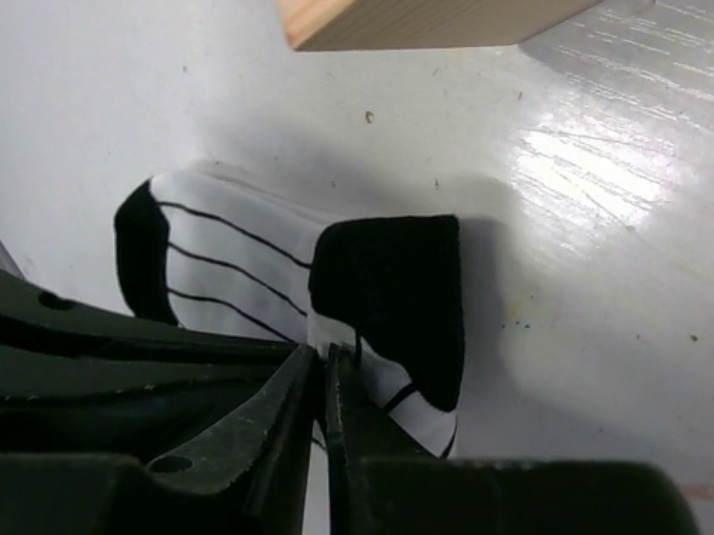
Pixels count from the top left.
Depth to point (330, 63), please. Report lengths in inches. Just the number. Answer: 5.6
Depth to point (670, 69), please. Report lengths in inches. Just the number. Answer: 3.5
Point (367, 194) farther than point (409, 438) by? Report lengths in inches. Just the number. Answer: 2.3
Point (336, 321) vs point (187, 100), which is nearer the lens? Answer: point (336, 321)
What distance is point (639, 233) from the camera at? Report lengths in inches. Just the number. Answer: 3.9
